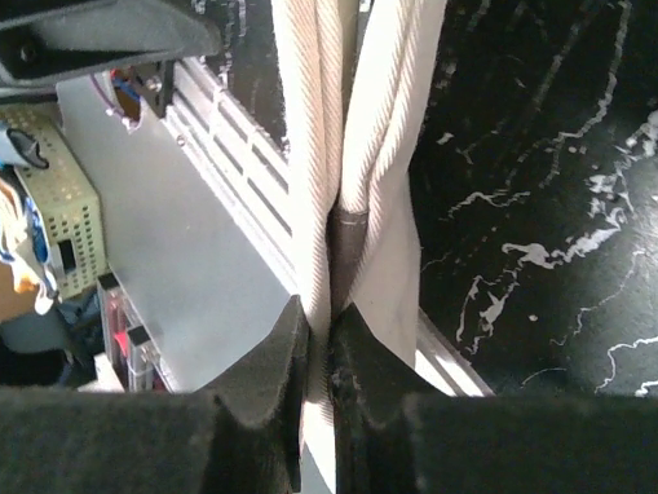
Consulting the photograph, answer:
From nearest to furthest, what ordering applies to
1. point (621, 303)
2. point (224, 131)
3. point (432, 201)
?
point (621, 303) → point (432, 201) → point (224, 131)

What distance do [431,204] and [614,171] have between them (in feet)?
0.285

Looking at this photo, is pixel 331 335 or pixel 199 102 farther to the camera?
pixel 199 102

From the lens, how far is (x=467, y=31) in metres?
0.197

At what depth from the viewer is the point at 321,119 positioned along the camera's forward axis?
95 mm

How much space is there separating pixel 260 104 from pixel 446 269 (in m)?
0.167

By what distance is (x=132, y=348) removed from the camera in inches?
30.85

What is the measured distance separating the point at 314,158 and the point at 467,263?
0.158 metres

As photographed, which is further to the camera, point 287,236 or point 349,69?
point 287,236

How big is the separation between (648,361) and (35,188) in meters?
0.754

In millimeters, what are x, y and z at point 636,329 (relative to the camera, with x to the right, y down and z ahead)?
(113, 30, 184)

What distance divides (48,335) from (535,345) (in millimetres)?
2662

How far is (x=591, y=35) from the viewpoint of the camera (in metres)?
0.162

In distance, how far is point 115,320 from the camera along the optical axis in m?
0.869

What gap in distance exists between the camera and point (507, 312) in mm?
228

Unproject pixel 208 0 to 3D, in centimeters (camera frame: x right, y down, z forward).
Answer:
(-8.1, -16.6, 33.7)

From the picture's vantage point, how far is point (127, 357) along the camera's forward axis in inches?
33.39

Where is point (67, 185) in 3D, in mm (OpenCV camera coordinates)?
(-379, -89, 733)

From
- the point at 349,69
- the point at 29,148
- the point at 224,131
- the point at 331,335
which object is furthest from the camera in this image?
the point at 29,148

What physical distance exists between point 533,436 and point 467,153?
198 mm

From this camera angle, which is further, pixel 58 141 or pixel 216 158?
pixel 58 141

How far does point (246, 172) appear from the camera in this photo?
1.229ft

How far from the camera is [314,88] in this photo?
91 millimetres
